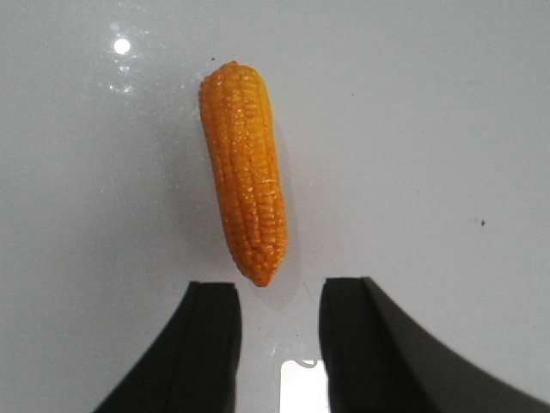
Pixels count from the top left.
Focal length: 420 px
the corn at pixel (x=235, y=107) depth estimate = 25 centimetres
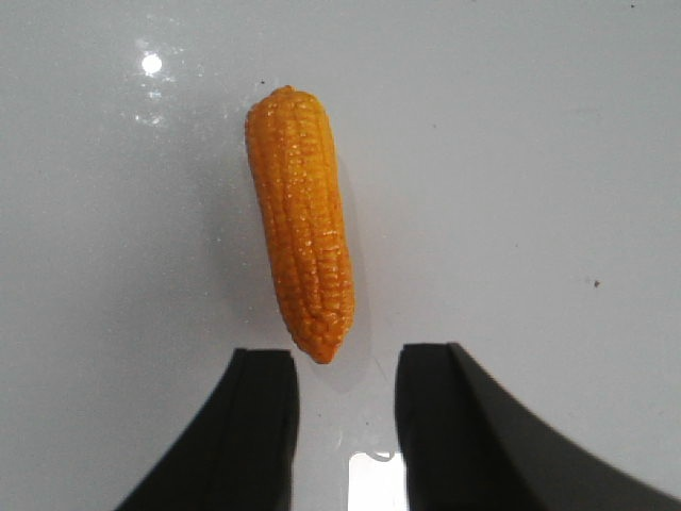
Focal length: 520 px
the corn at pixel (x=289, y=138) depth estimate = 25 centimetres
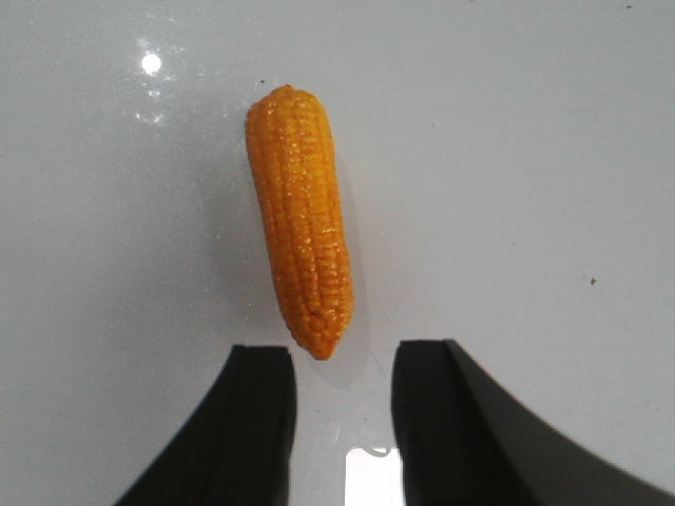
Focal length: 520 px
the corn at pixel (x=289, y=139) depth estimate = 25 centimetres
